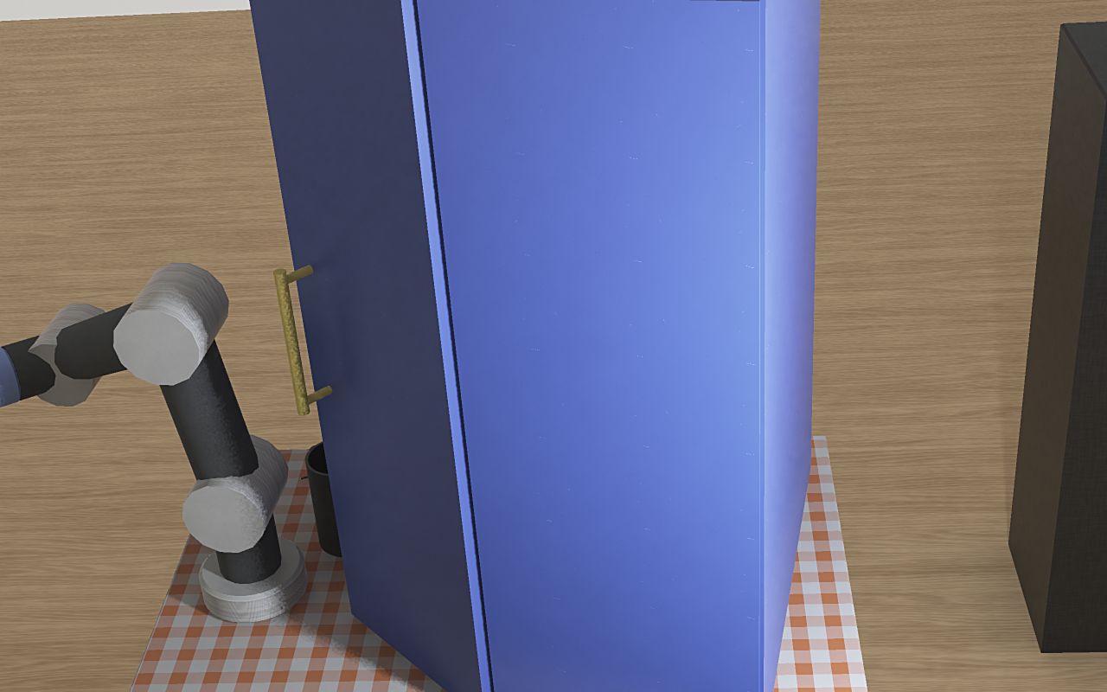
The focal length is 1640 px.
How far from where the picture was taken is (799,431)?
1.625m

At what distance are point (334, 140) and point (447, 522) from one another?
0.341 m

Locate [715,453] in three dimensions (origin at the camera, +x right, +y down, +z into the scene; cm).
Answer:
(12.8, 8.5, 129.5)

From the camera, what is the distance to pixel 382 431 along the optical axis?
4.702 feet

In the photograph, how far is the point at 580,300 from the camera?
125.0 cm

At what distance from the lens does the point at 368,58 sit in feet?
3.969

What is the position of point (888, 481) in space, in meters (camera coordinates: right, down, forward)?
(0.684, 0.276, 3.352)

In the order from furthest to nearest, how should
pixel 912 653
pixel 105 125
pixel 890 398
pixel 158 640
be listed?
pixel 105 125, pixel 890 398, pixel 912 653, pixel 158 640

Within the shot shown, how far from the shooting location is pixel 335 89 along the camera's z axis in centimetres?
126.6

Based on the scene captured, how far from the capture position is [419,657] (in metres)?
1.561

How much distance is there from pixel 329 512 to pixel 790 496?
0.478 m

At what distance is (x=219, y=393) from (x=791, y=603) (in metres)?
0.594

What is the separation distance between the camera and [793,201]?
4.583 feet

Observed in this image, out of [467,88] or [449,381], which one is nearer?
[467,88]

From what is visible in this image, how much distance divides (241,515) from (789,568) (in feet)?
1.755

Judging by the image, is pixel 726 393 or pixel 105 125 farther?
pixel 105 125

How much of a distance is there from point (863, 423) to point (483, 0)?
2532 millimetres

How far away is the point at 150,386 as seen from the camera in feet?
12.643

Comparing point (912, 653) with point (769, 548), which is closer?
point (769, 548)

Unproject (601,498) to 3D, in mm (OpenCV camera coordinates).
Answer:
(39, 125, 1345)

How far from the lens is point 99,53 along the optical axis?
227.71 inches

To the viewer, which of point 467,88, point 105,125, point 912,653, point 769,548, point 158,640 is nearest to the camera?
point 467,88

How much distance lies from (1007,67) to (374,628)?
404.8 cm
